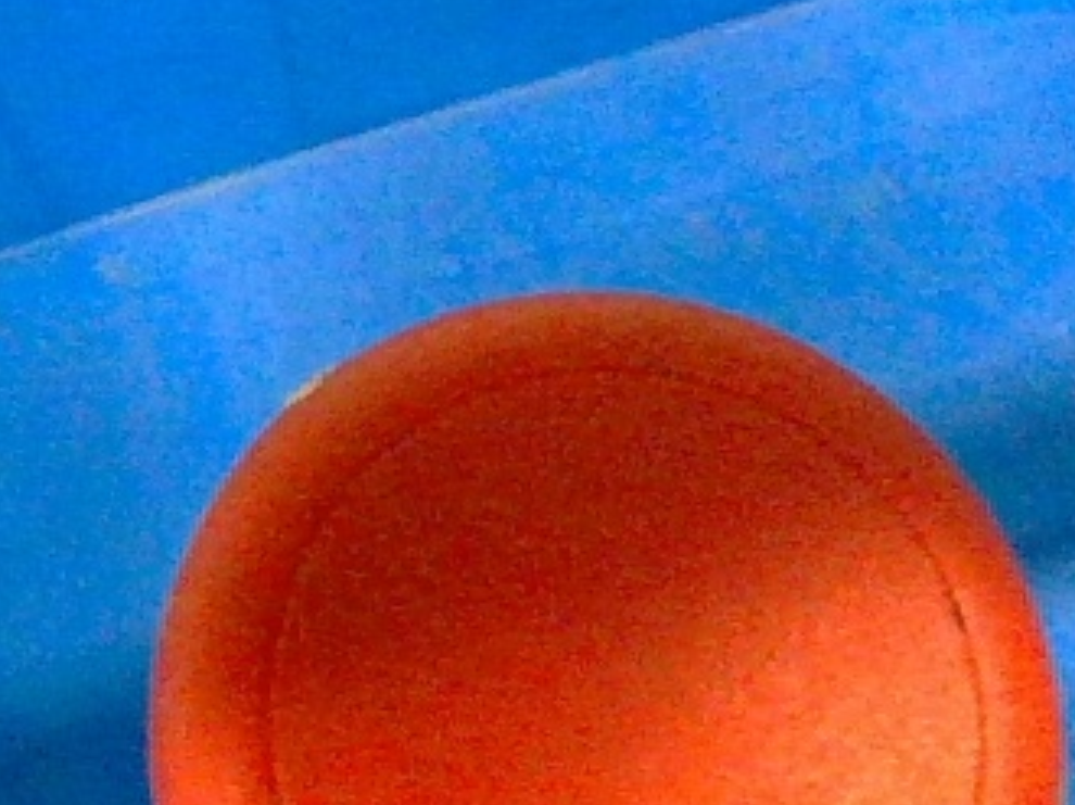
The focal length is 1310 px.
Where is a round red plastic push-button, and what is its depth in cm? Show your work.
Position in the image: (610, 744)
Endpoints: (154, 749), (1060, 749)
Apparent span = 1060 - 154 = 906 px
True span: about 4.3 cm
Depth = focal length * true span / apparent span = 1310 * 4.3 / 906 = 6.2 cm
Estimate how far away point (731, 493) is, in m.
0.063
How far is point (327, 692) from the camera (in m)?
0.061
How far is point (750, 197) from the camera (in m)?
0.318
